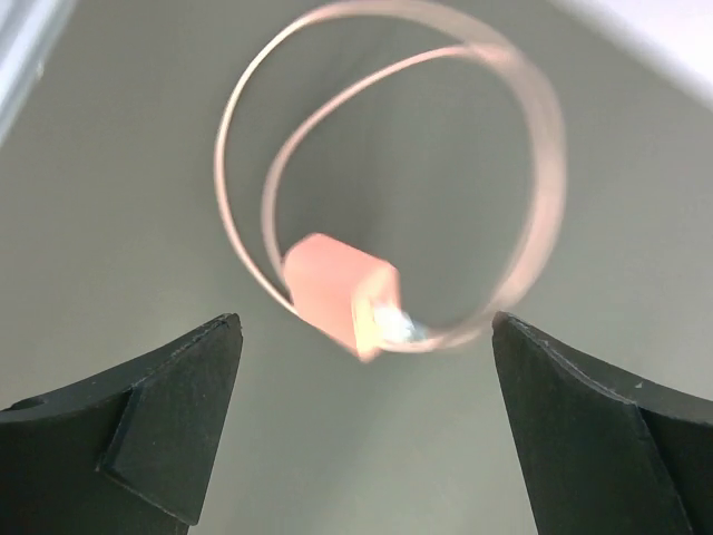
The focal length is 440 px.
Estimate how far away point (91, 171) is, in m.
0.210
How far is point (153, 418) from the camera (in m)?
0.090
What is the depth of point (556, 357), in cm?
10.2
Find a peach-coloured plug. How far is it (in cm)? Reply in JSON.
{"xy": [335, 281], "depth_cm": 18.9}
